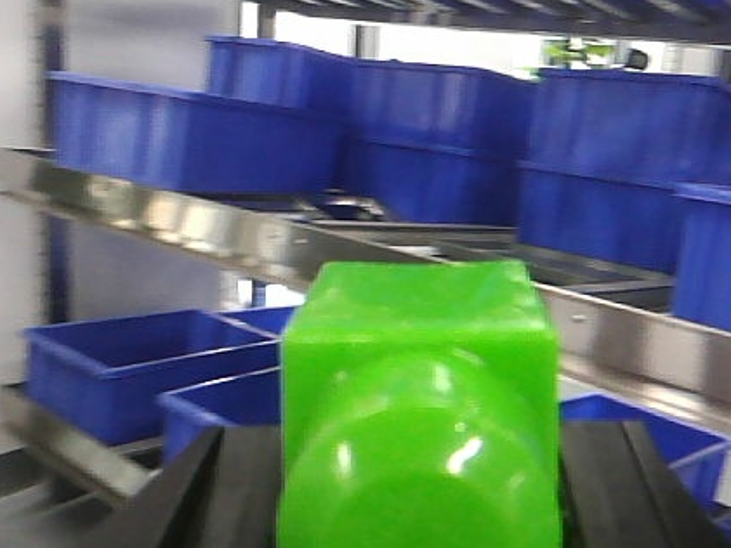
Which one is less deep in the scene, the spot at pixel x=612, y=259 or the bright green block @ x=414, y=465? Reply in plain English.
It's the bright green block @ x=414, y=465.
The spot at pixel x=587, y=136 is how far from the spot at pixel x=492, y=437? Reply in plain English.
1.35 meters
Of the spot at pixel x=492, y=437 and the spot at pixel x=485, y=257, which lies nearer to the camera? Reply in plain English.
The spot at pixel x=492, y=437, by the look of it.
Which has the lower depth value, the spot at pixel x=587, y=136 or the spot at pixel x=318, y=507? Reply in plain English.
The closer one is the spot at pixel x=318, y=507.
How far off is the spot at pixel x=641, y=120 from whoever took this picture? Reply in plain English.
Roughly 1.31 meters from the viewpoint.
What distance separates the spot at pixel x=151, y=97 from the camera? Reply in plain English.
1.62 meters from the camera.
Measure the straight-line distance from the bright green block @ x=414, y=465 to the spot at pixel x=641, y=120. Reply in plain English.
It's about 1.32 meters.
